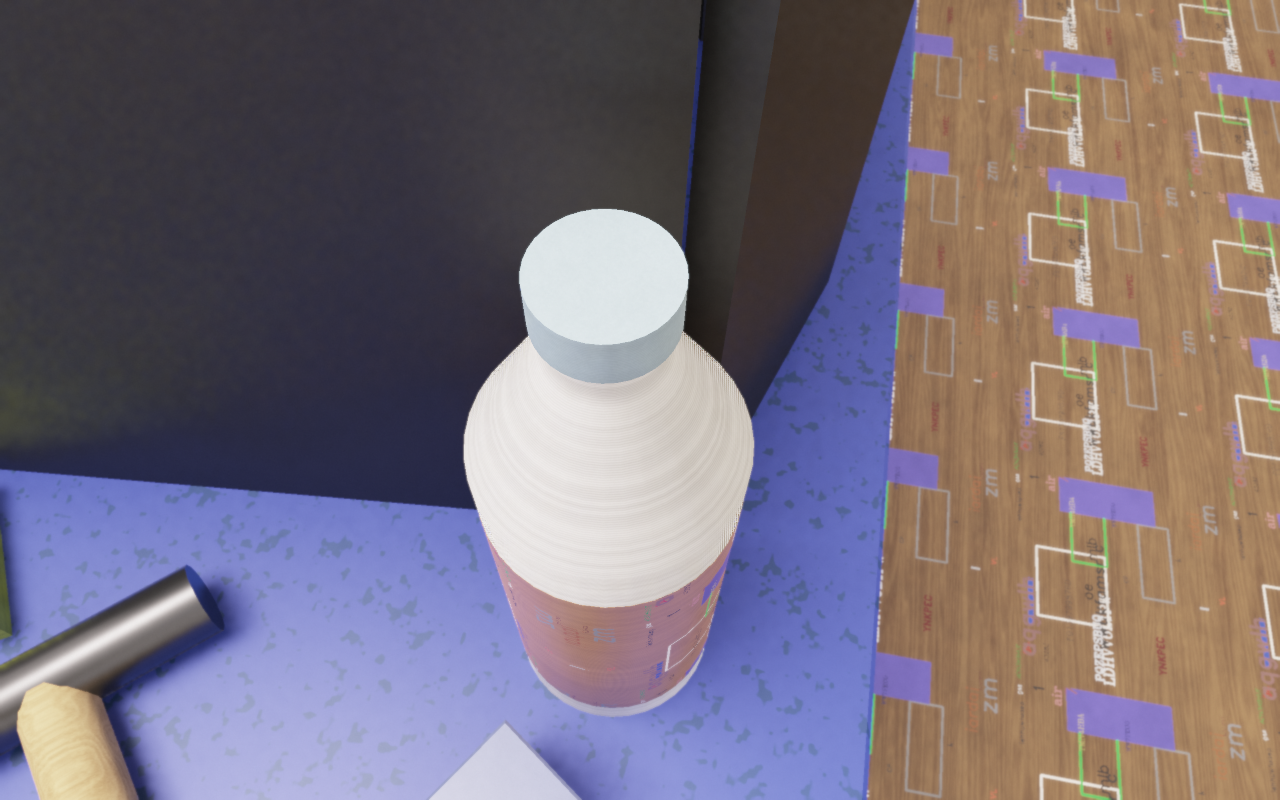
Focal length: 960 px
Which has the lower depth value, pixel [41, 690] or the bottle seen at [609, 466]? The bottle seen at [609, 466], by the look of it.
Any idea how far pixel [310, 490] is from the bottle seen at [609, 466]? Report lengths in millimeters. I get 218 millimetres.
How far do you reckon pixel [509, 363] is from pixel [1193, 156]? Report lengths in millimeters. It comes to 1617 millimetres.
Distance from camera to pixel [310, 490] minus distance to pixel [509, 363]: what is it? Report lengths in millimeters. Estimated 163 millimetres.
